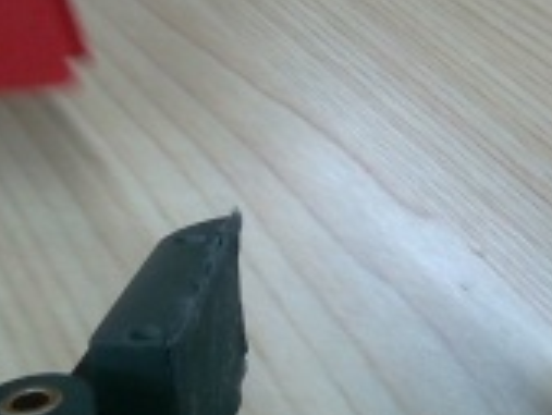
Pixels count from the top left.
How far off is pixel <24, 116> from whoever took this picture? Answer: Approx. 18.3 centimetres
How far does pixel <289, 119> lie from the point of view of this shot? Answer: Approx. 16.4 centimetres
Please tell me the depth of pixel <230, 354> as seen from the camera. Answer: Approx. 8.9 centimetres
